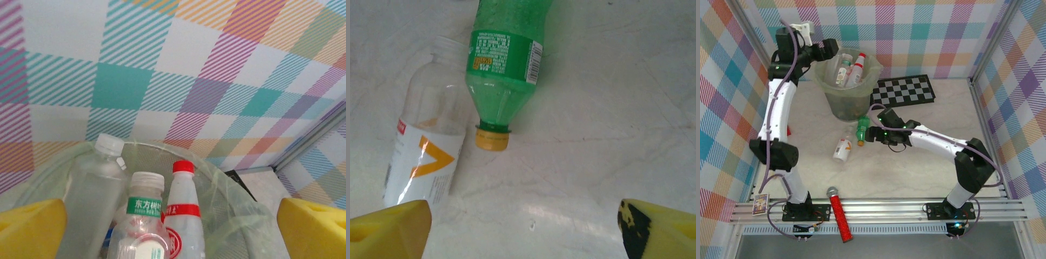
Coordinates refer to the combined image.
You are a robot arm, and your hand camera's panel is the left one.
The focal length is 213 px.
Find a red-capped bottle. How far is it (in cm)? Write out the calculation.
Pixel: (184, 216)
Opposite edges: (165, 213), (199, 208)
Size in the image = sqrt((199 - 165)**2 + (213 - 208)**2) = 34 px
True size ~ 4.2 cm
Depth = focal length * true size / size in the image = 213 * 4.2 / 34 = 26.3 cm
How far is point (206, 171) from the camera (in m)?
0.302
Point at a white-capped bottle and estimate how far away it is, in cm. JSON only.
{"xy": [100, 189], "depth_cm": 22.7}
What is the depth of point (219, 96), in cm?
44.9
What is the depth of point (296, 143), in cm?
80.3
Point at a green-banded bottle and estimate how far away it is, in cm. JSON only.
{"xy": [143, 207], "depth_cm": 23.1}
